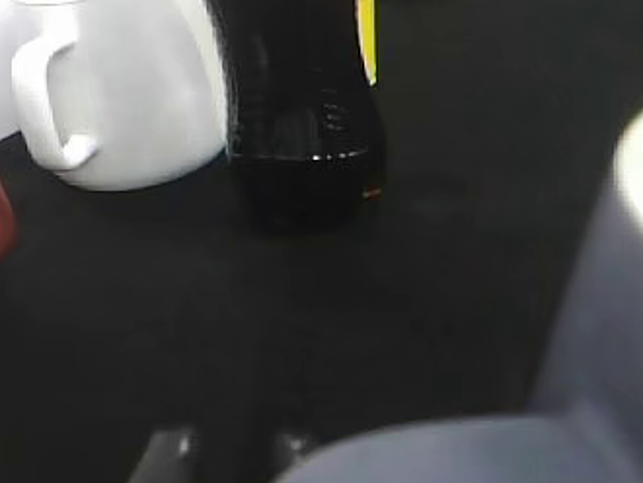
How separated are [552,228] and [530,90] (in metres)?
0.123

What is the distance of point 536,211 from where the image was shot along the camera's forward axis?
34.7 cm

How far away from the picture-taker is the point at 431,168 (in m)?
0.388

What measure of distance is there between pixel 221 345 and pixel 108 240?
0.309ft

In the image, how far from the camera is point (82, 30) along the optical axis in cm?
38.6

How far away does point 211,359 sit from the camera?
29.5cm

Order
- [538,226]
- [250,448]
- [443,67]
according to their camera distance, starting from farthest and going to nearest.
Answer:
1. [443,67]
2. [538,226]
3. [250,448]

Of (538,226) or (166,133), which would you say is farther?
(166,133)

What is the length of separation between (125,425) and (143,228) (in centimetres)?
12.1

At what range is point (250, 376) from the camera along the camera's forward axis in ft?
0.935

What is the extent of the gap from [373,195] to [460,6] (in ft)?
0.742

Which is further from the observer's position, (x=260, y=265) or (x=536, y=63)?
(x=536, y=63)

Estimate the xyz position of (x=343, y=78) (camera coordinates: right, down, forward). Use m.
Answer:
(0.008, -0.058, 0.345)

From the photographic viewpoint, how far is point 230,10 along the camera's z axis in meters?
0.327

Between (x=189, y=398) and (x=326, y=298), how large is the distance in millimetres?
61

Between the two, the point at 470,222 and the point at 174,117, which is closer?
the point at 470,222

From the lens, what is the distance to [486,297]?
307 mm

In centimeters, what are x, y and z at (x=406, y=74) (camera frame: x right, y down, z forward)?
(4.1, -8.2, 48.0)

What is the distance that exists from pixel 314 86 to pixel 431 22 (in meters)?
0.221

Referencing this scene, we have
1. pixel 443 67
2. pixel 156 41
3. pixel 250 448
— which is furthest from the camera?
pixel 443 67

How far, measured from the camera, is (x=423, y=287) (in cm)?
31.5

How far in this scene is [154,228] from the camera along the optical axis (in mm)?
376

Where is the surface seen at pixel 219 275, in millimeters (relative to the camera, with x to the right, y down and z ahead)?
(-36, 12, 337)
